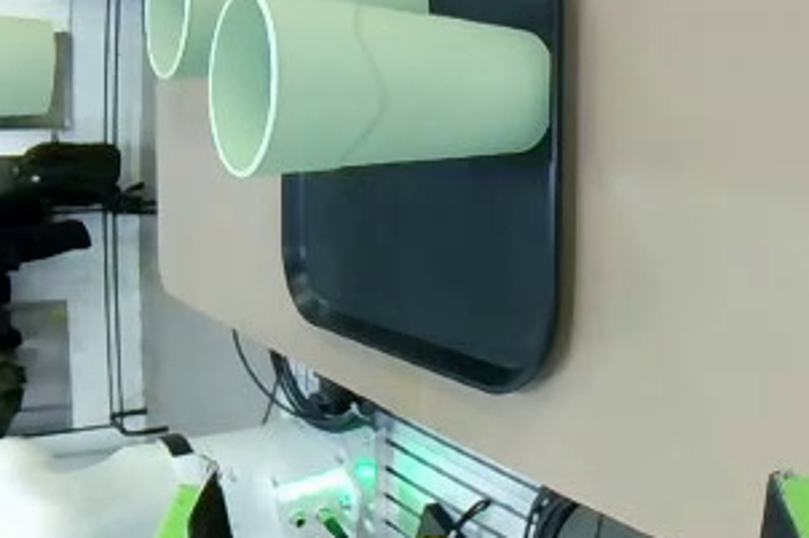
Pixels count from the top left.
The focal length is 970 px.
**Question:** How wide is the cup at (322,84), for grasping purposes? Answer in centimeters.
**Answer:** I'd say 7.1 cm.

